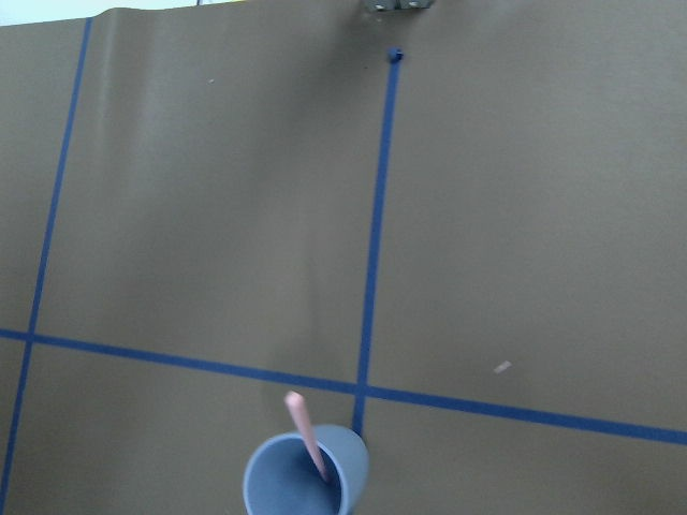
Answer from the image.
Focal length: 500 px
Q: Determine whether point (452, 413) is positioned at a distance of less than 20 centimetres from the camera. Return a boolean.
A: false
Q: How far back from the lens is point (32, 186)? Answer in cm.
A: about 61.1 centimetres
Q: distance from camera to point (72, 482)? Answer in cm.
A: about 52.7 centimetres
Q: Does point (638, 327) or point (192, 194) sit farther from the camera?
A: point (192, 194)
Q: For this image, determine the depth of point (130, 221). Answer in cm.
A: about 55.8 centimetres
Q: Camera-to-point (183, 129) range? Answer in cm.
A: about 55.7 centimetres
